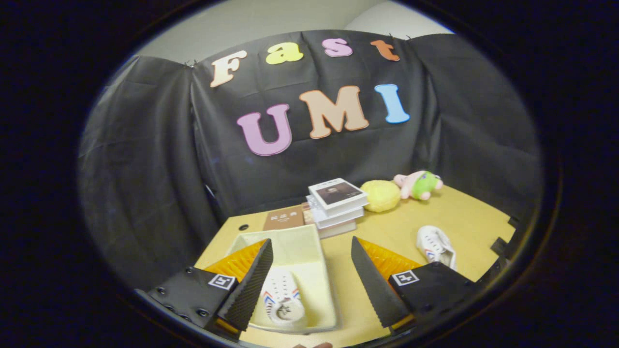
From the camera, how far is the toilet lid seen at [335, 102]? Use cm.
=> The camera can't see the toilet lid from here.
How far is the storage box seen at [309, 241] from where the picture was taken? Use cm.
=> Measured from the camera, the storage box seen at [309, 241] is 35.7 centimeters away.
